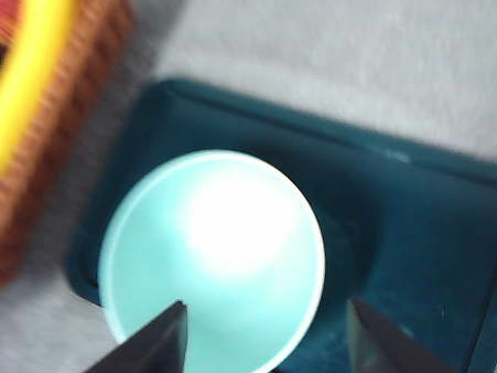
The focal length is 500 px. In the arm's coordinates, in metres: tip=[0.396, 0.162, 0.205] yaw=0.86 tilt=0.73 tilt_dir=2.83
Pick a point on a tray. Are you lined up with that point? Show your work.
Tray: pixel (430, 231)
Going straight down, the gripper lands at: (364, 334)
Error right in the image ≈ 0.039 m
Error up in the image ≈ 0.056 m
Image right, in the arm's axes = (cos(yaw), sin(yaw)) = (cos(0.86), sin(0.86)) = (0.652, 0.758)
Image up, in the arm's axes = (-sin(yaw), cos(yaw)) = (-0.758, 0.652)
Move = error right · image right + error up · image up = 0.039 · (0.652, 0.758) + 0.056 · (-0.758, 0.652) = (-0.017, 0.066) m
Goal = tip + move = (0.396, 0.162) + (-0.017, 0.066) = (0.379, 0.228) m
Length of the move = √((-0.017)² + 0.066²) = 0.068 m
Lined up (within 0.02 m)? 0.068 ≥ 0.02, so no
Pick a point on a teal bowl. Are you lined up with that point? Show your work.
Teal bowl: pixel (215, 232)
Going straight down, the gripper lands at: (364, 334)
Error right in the image ≈ -0.087 m
Error up in the image ≈ 0.061 m
Image right, in the arm's axes = (cos(yaw), sin(yaw)) = (cos(0.86), sin(0.86)) = (0.652, 0.758)
Image up, in the arm's axes = (-sin(yaw), cos(yaw)) = (-0.758, 0.652)
Move = error right · image right + error up · image up = -0.087 · (0.652, 0.758) + 0.061 · (-0.758, 0.652) = (-0.103, -0.026) m
Goal = tip + move = (0.396, 0.162) + (-0.103, -0.026) = (0.293, 0.136) m
Length of the move = √((-0.103)² + (-0.026)²) = 0.106 m
Lined up (within 0.02 m)? 0.106 ≥ 0.02, so no
